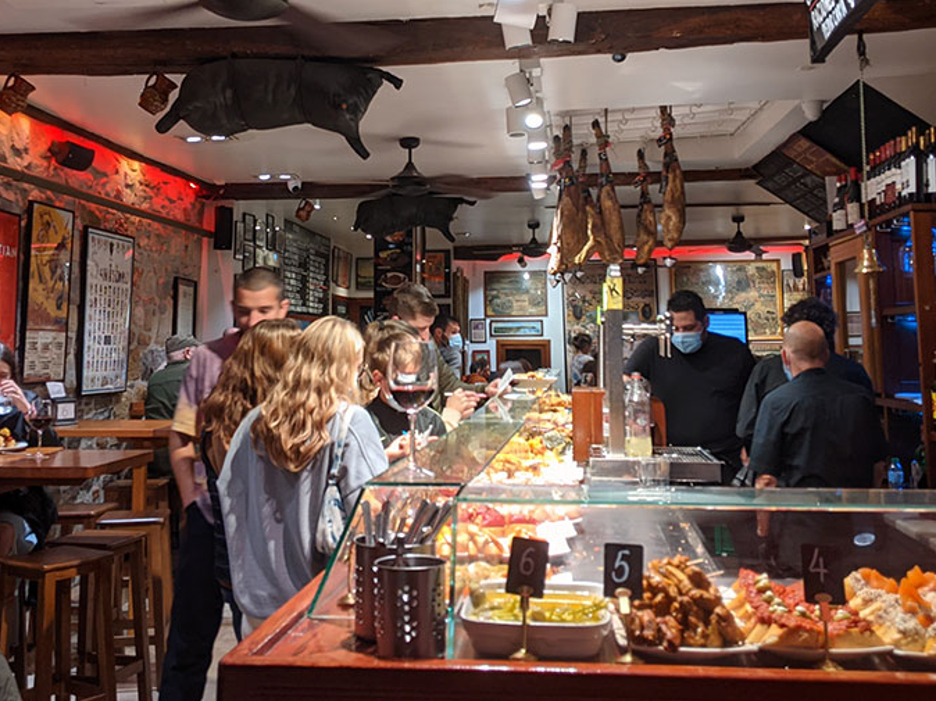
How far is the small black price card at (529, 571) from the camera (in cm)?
182.1
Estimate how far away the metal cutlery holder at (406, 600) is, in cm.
181.2
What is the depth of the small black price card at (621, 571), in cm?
186.6
